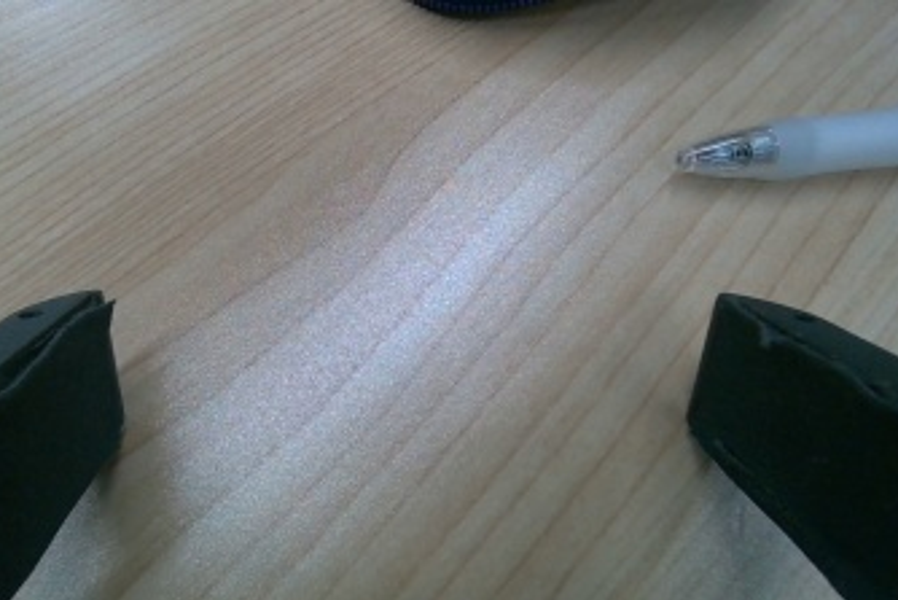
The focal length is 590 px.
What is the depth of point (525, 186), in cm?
11.4
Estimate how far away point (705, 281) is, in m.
0.107
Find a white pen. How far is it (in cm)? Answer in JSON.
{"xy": [802, 146], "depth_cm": 10.8}
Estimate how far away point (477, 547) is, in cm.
8.9
